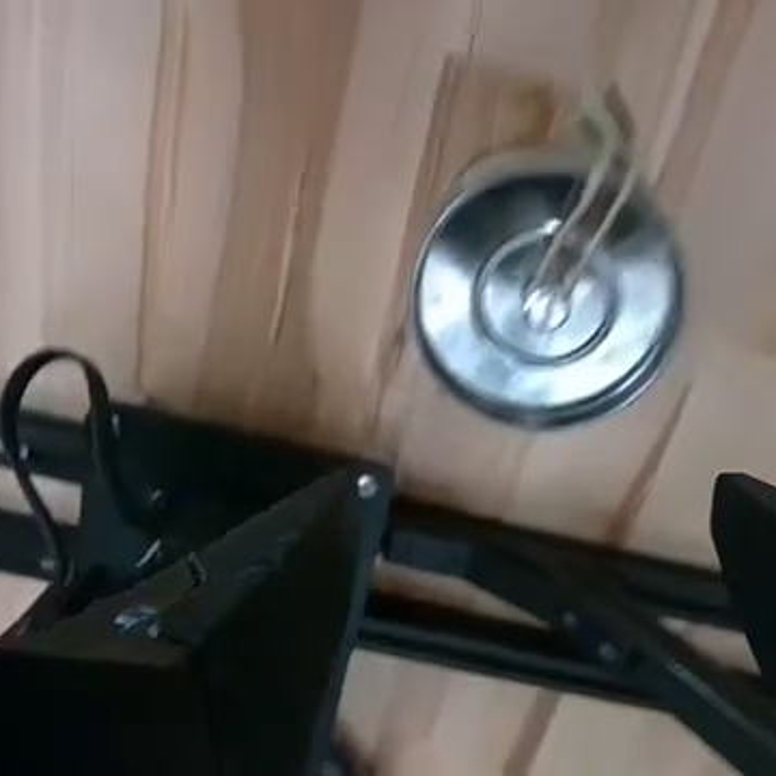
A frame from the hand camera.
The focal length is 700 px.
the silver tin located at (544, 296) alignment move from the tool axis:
Right 0.4 inches; up 0.5 inches
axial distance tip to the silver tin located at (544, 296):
4.0 inches
